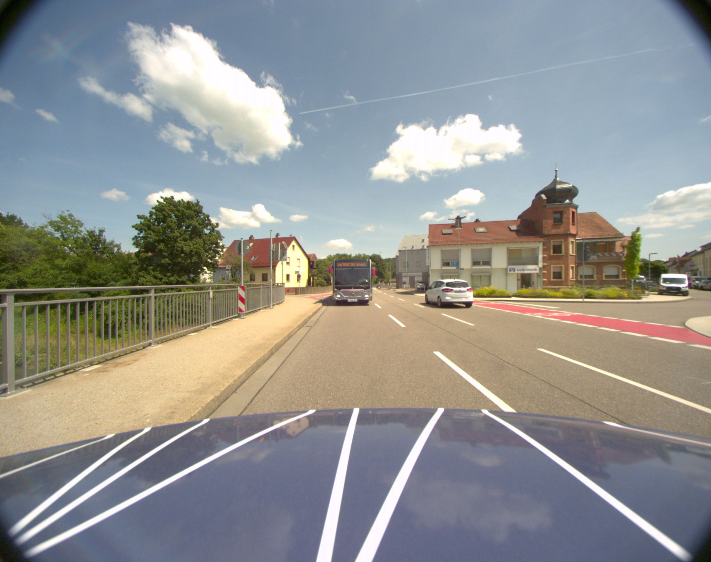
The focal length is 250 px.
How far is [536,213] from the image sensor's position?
29699 mm

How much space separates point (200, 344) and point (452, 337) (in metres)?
6.66

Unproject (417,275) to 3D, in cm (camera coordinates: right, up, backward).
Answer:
(1309, 171, -5367)

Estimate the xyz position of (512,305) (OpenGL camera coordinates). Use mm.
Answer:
(10004, -1377, -16015)

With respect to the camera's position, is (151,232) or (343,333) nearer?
(343,333)

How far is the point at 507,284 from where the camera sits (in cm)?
2921

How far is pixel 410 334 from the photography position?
7629mm

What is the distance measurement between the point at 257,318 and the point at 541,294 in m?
21.7

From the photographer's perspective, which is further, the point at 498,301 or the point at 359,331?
the point at 498,301

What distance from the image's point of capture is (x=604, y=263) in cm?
2759

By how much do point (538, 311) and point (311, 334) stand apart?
39.0 feet

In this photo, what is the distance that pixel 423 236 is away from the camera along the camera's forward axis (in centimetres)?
5637

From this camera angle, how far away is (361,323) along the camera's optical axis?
389 inches

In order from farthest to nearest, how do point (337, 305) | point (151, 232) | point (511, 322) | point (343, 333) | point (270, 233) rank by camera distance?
point (151, 232) → point (337, 305) → point (270, 233) → point (511, 322) → point (343, 333)

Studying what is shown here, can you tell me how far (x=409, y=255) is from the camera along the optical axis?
54321mm

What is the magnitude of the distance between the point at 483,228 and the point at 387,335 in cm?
2945

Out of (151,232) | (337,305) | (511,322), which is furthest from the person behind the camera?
(151,232)

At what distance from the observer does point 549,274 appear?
27.8 meters

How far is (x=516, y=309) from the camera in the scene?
13.8 m

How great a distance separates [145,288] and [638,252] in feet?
155

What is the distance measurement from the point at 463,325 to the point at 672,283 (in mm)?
36095

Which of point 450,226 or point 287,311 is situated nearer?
point 287,311

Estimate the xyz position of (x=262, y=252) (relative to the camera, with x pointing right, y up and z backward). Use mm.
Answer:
(-15065, 5043, -40053)
